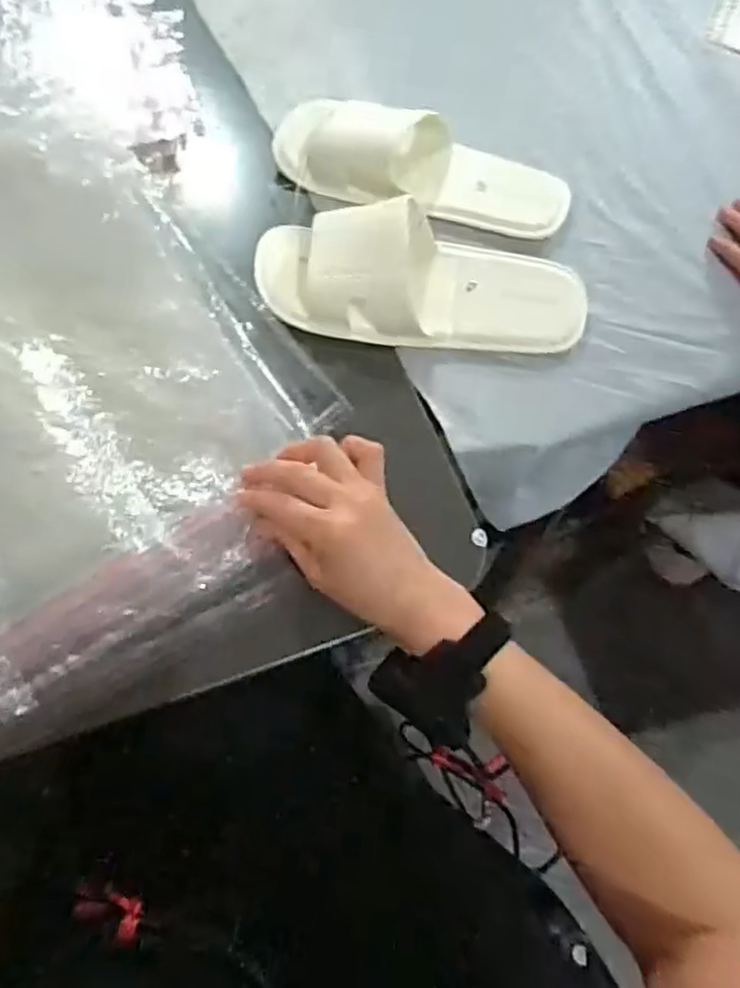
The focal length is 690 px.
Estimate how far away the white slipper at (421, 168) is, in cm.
64.1
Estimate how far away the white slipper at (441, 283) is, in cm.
56.6
